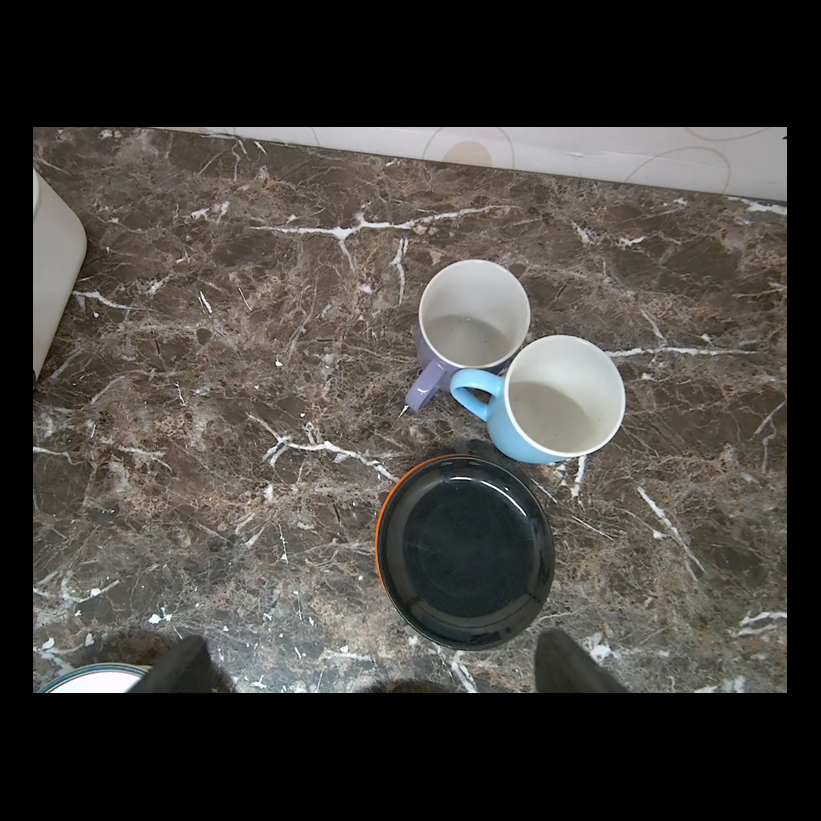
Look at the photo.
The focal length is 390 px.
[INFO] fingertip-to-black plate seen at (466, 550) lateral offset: Right by 0.085m.
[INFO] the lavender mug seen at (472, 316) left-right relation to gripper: Right.
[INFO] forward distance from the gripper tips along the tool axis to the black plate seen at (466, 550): 0.206m.
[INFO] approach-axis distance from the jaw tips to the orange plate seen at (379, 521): 0.215m.
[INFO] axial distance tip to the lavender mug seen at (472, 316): 0.320m.
